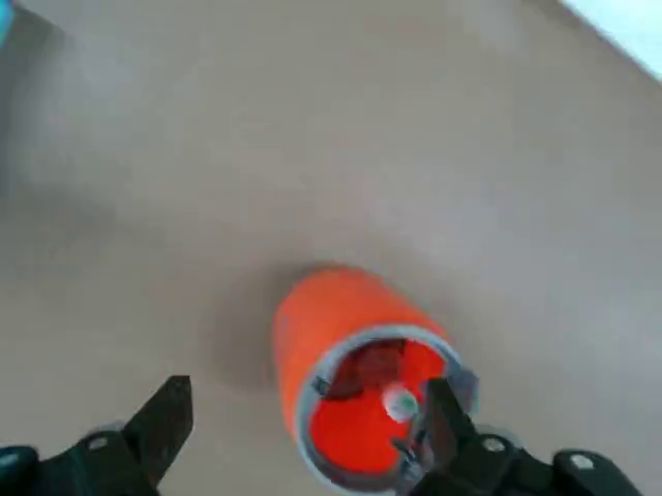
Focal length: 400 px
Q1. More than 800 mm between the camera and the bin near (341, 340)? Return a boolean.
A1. false

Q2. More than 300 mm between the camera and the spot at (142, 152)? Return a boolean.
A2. true

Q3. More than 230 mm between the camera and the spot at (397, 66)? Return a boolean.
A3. true

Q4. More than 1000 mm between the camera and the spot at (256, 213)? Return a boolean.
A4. false

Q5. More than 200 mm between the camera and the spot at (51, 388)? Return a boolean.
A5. true

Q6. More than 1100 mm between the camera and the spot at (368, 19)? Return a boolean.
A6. false

